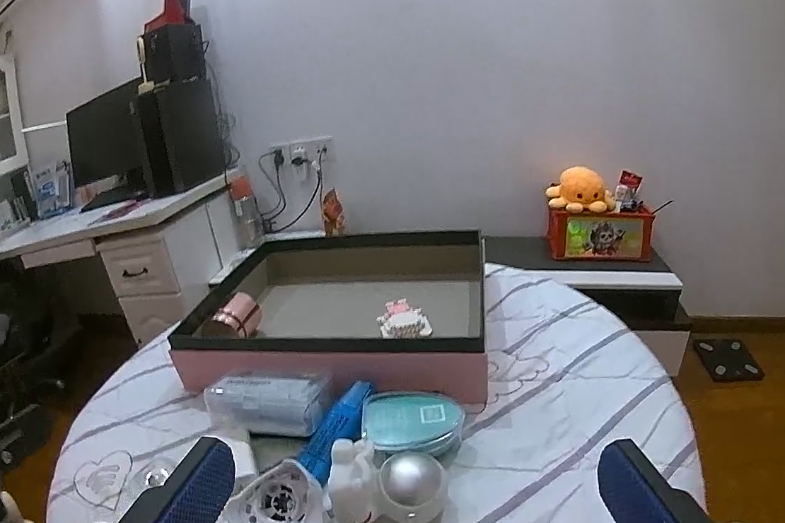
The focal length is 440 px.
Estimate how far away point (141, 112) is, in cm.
107.9
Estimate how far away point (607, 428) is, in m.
0.290
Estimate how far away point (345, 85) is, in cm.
130.9
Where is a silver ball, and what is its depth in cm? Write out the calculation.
Pixel: (411, 478)
Edge pixels: (380, 473), (440, 485)
Size in the image = sqrt((440 - 380)**2 + (485 - 473)**2) = 61 px
True size ~ 3.5 cm
Distance from the camera = focal length * true size / size in the image = 440 * 3.5 / 61 = 25.2 cm
